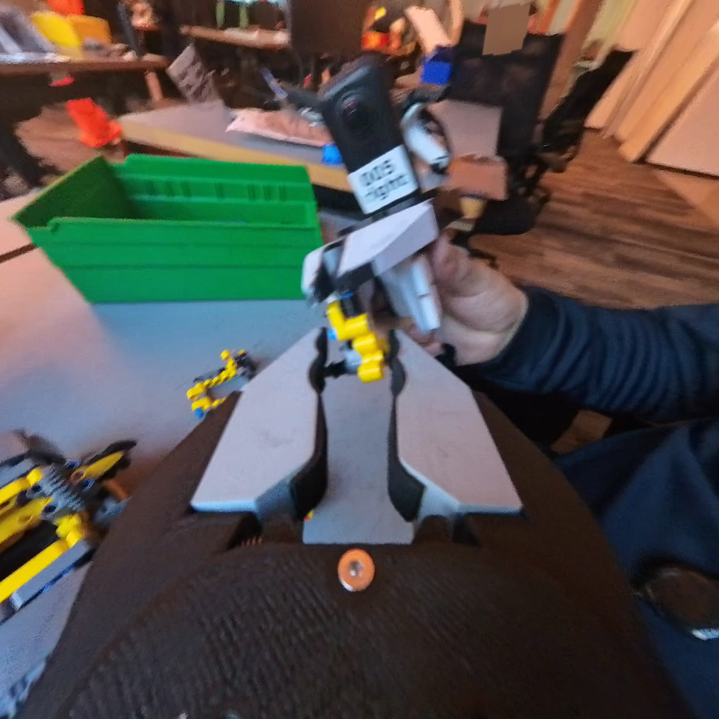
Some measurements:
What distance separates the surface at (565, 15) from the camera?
3654 millimetres
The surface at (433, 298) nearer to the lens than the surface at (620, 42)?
Yes
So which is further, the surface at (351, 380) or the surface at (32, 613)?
The surface at (351, 380)
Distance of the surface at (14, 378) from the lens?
277 millimetres
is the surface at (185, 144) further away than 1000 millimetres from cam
No
